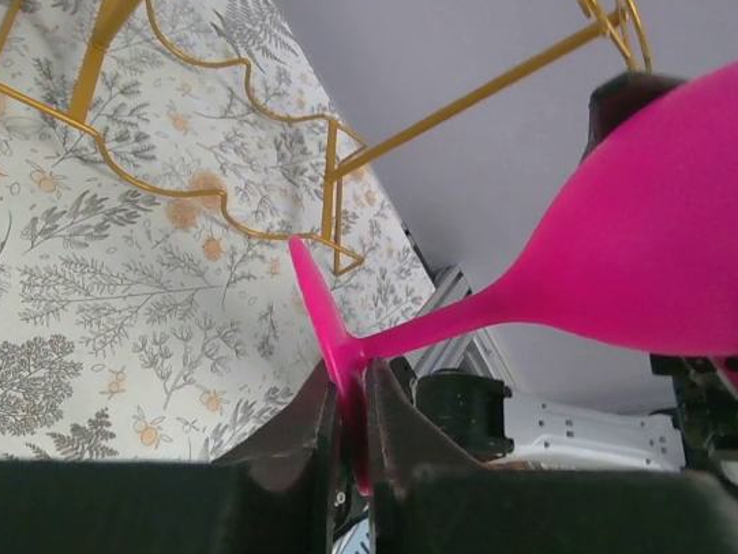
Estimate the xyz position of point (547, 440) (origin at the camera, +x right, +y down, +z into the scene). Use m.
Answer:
(0.155, 0.141, 0.453)

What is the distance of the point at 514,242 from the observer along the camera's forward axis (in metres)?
0.718

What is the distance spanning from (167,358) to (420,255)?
0.438m

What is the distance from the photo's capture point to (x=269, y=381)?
46.9cm

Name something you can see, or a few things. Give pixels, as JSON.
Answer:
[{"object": "gold wine glass rack", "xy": [329, 186]}]

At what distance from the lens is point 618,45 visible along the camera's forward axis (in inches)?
13.14

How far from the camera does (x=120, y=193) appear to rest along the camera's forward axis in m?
0.416

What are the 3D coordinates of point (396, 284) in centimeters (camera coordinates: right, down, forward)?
(3.3, 1.0, 65.5)

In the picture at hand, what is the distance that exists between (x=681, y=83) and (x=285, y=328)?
403 mm

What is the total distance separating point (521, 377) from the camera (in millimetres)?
815

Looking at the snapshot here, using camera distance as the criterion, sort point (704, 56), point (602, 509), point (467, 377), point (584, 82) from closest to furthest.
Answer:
point (602, 509) < point (467, 377) < point (704, 56) < point (584, 82)

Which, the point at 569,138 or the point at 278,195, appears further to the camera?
the point at 569,138

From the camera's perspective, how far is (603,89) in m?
0.147

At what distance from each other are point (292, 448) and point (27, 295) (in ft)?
1.110

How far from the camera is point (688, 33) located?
528 millimetres

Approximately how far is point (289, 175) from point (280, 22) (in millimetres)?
203

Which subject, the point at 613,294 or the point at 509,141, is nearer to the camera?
the point at 613,294

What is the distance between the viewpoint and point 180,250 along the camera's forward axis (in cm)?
44.2
